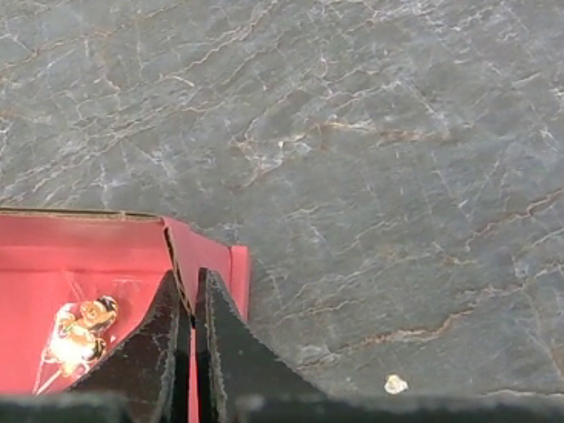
Quick one: depth of pixel x=162, y=116? -> 25.5 cm
Which is nearer in depth, pixel x=384, y=11 or pixel x=515, y=296? -> pixel x=515, y=296
Measure pixel x=515, y=296 to pixel x=554, y=220, straight line. -> 3.2 cm
I want to know how far pixel x=65, y=153 is from the camera. -> 25.1 cm
Estimate, in the real 3D scene, the distance from pixel x=543, y=88 to pixel x=65, y=153. -> 19.6 cm
I'm checking: pixel x=31, y=316 further than 10 cm from the camera? Reply YES or NO. -> YES
What depth would a depth sensor at the camera report for pixel x=554, y=220? -> 22.9 cm
